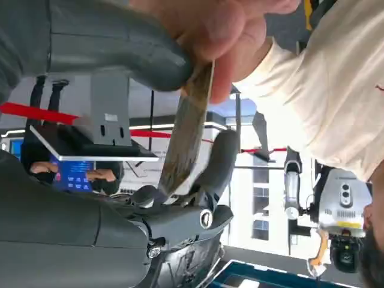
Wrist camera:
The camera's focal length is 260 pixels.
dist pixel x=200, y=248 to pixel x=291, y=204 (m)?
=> ~1.92 m
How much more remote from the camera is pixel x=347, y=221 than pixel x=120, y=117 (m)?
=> Just about 0.35 m.
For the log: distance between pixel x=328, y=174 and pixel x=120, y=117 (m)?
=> About 1.24 m apart.
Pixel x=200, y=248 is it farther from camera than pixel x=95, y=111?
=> Yep
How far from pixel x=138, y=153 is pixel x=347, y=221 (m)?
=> Estimated: 1.23 m.
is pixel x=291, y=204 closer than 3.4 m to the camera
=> Yep
